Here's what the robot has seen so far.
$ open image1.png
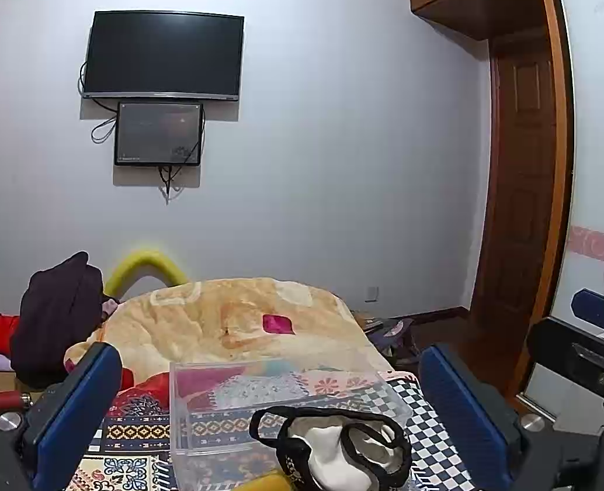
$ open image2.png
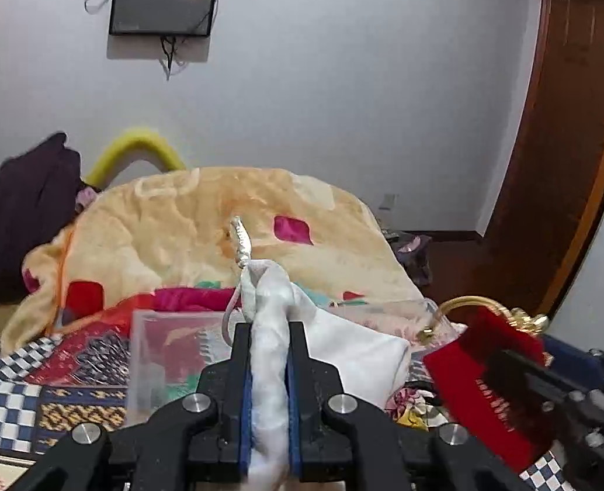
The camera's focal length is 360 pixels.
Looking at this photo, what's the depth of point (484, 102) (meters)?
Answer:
Approximately 1.85 m.
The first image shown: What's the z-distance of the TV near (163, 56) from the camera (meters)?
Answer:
1.37 m, roughly.
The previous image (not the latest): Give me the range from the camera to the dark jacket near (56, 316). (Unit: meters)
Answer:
I'd say 0.78 m.
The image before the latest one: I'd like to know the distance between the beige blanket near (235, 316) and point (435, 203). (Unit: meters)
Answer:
Estimated: 1.71 m.
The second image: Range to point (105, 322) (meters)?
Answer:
Point (105, 322) sits about 0.40 m away.
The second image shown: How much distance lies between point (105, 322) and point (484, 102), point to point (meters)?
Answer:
The distance is about 2.21 m.
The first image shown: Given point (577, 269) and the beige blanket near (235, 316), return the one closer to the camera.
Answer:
Should be the beige blanket near (235, 316).
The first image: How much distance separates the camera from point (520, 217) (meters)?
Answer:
2.01 m.
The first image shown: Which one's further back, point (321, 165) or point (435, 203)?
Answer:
Point (435, 203) is further away.
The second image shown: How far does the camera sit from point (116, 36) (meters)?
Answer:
I'd estimate 1.10 m.
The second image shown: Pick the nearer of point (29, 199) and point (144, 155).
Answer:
The closer one is point (29, 199).
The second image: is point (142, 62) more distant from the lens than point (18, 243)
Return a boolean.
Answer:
true
